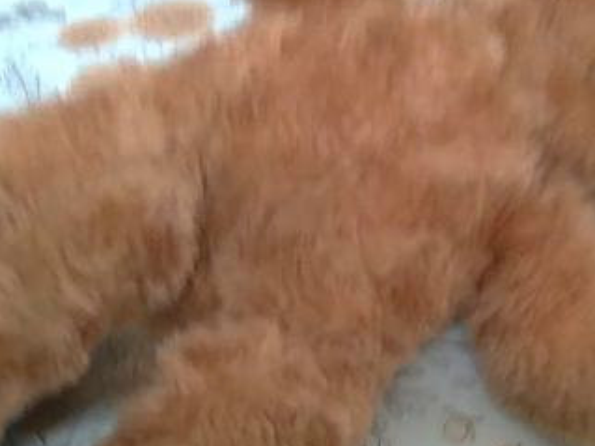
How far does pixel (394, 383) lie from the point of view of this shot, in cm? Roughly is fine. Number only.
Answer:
22
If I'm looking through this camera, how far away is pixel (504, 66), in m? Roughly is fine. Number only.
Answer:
0.21
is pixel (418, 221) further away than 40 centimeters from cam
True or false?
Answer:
false
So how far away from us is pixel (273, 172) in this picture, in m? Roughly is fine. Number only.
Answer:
0.18
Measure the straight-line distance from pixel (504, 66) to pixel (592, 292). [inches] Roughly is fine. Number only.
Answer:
3
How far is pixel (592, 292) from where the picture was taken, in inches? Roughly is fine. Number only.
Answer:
8
